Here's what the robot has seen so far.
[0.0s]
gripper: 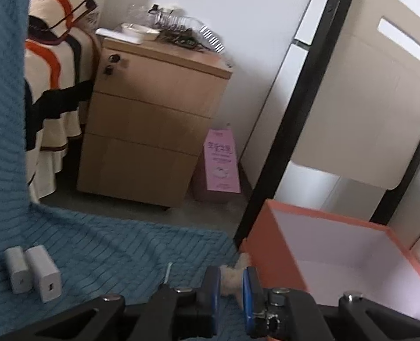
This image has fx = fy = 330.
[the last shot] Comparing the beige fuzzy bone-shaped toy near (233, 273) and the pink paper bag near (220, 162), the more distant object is the pink paper bag.
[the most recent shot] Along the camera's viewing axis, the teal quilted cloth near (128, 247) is 498 millimetres out.
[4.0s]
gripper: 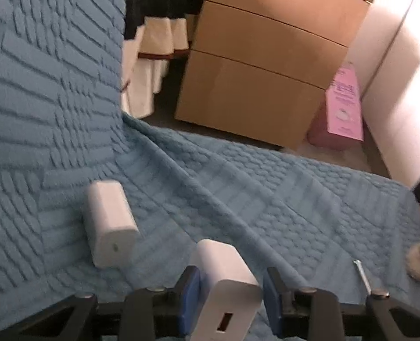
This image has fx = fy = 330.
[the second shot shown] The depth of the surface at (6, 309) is 136 millimetres.
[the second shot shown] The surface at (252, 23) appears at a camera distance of 794 millimetres.
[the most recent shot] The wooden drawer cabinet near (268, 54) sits 851 millimetres from the camera.
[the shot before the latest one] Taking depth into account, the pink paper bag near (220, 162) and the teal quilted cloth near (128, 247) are 974 millimetres apart.
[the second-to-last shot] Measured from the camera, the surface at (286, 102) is 1381 millimetres away.
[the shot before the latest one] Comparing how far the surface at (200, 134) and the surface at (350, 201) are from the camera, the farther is the surface at (200, 134).
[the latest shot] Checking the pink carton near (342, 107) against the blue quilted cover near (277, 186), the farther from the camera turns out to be the pink carton.
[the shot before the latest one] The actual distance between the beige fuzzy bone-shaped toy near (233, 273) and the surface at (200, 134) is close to 719 millimetres.
